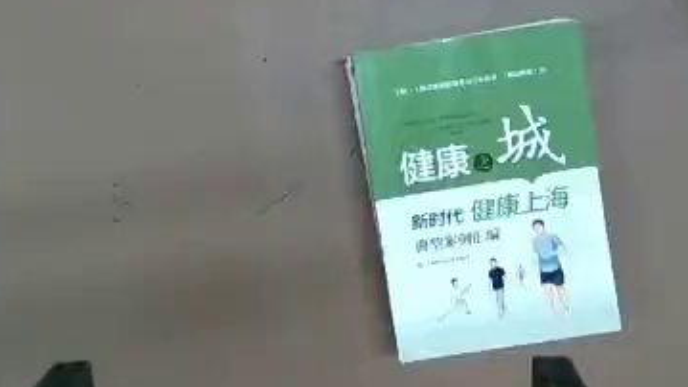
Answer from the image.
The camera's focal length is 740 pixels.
the green-and-white book L/R	right
axial distance tip to the green-and-white book	40.4cm
